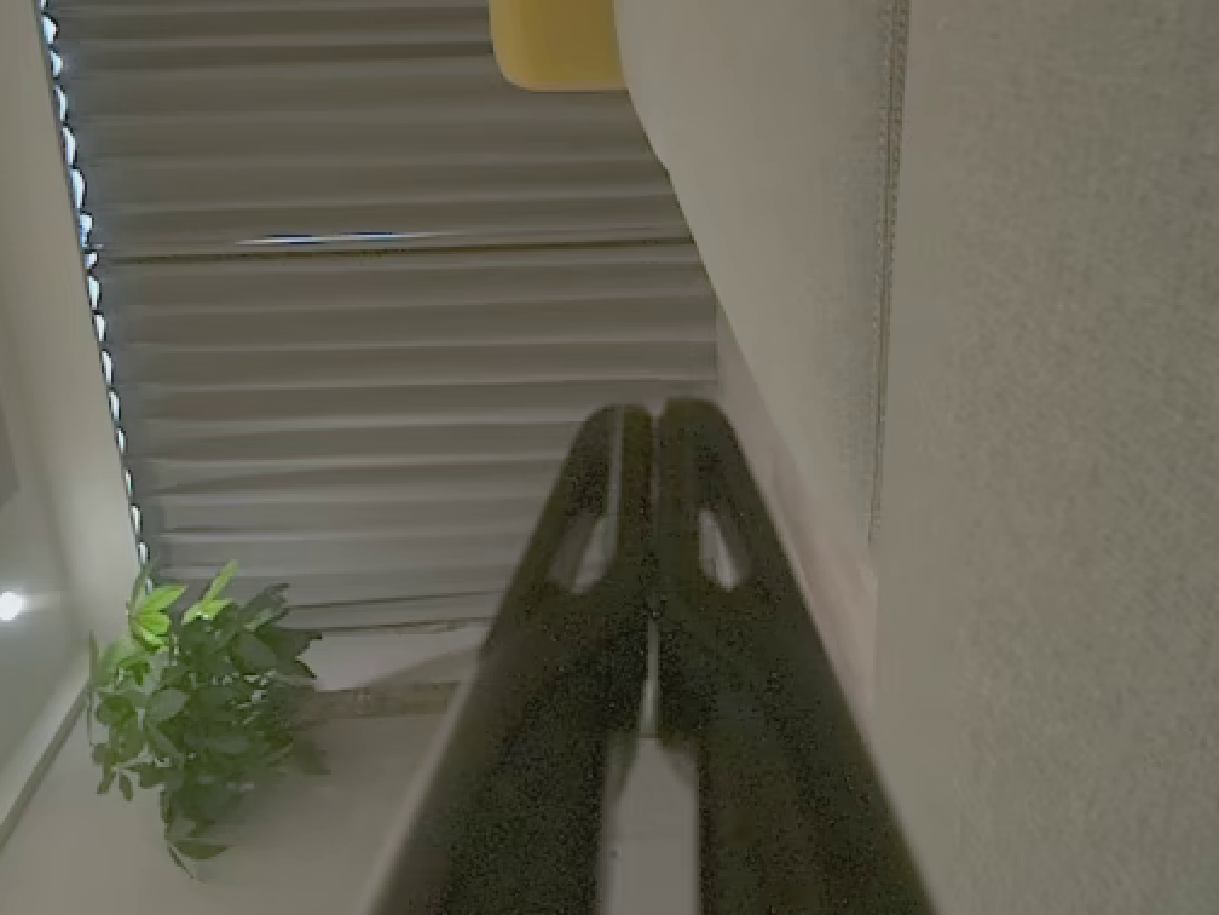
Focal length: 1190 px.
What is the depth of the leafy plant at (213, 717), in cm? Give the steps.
Real size: about 61.3 cm
Edge pixels: (90, 721), (308, 714)
Apparent size = sqrt((308 - 90)^2 + (721 - 714)^2) = 218 px
Distance from the camera = focal length * real size / apparent size = 1190 * 61.3 / 218 = 334.6 cm
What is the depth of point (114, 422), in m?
4.060
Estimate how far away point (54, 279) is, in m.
3.881
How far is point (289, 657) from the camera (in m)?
3.474
